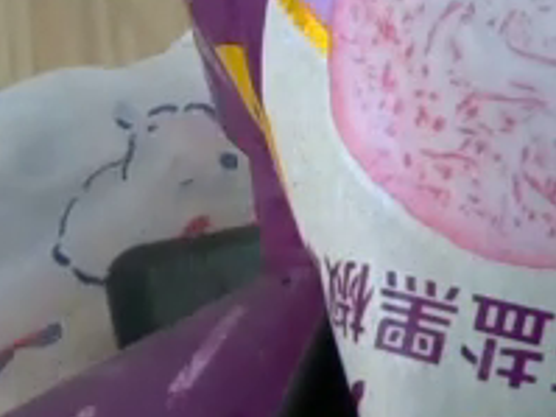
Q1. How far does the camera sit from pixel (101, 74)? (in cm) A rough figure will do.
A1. 23

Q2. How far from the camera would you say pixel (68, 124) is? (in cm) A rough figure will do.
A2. 22

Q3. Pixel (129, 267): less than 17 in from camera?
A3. yes

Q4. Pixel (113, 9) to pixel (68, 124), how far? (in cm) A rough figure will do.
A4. 18

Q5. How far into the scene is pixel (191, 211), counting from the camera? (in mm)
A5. 231

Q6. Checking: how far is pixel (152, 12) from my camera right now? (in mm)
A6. 391

